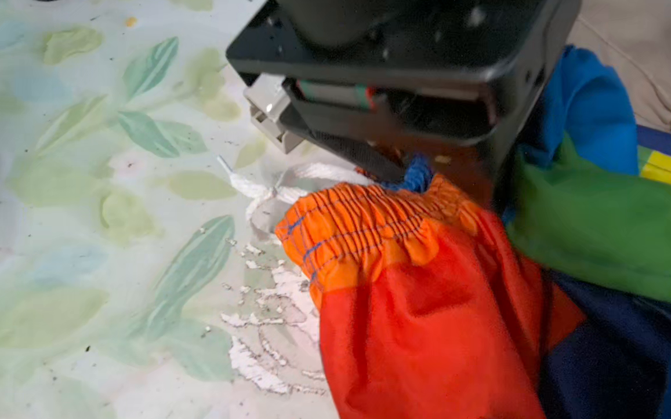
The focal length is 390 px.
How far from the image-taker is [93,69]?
24.6cm

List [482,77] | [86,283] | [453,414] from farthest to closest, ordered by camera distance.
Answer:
[86,283] > [453,414] > [482,77]

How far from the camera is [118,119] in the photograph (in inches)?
9.11

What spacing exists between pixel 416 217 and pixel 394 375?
56mm

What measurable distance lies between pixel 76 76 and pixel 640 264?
301mm

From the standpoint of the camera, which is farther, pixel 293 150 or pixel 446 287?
pixel 293 150

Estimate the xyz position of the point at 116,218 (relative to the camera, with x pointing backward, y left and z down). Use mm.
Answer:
(-206, 112, 5)

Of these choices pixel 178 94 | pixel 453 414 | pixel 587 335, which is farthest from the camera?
pixel 178 94

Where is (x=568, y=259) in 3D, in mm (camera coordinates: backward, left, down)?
(-140, -86, 17)

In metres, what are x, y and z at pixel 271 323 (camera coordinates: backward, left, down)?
(-0.183, 0.029, 0.050)

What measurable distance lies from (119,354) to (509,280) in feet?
0.566

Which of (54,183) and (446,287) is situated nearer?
(446,287)

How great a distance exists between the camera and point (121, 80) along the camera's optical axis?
243 millimetres

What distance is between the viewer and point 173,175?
21.6 centimetres

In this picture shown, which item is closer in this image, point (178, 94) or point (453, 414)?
point (453, 414)

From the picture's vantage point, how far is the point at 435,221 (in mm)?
153

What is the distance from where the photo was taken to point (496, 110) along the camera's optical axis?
8.5 centimetres

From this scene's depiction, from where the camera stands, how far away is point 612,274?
13.6cm

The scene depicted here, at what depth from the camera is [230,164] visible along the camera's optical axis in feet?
0.717

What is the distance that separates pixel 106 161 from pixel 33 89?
0.071 m

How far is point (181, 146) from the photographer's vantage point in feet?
0.733

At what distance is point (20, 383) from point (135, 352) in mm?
48

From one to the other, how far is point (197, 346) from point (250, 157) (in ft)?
0.312
